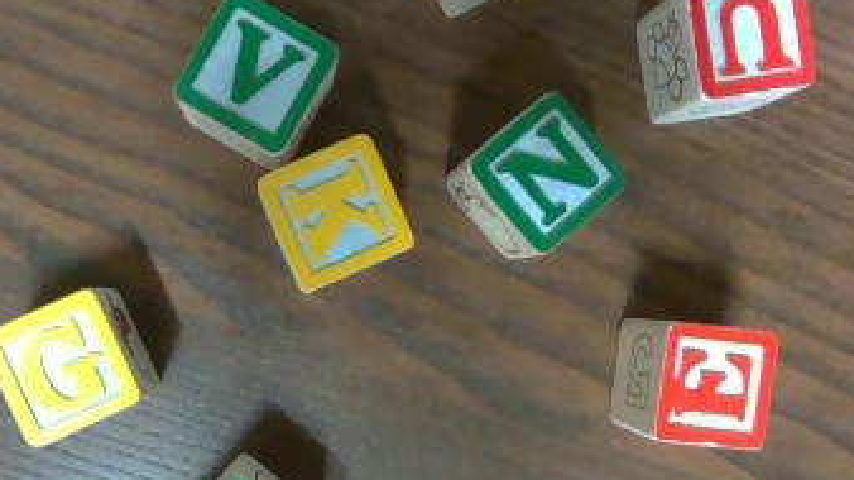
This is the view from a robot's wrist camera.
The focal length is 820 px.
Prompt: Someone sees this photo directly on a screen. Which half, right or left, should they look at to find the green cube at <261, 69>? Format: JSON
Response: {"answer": "left"}

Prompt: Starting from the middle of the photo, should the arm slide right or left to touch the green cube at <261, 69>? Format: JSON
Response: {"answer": "left"}

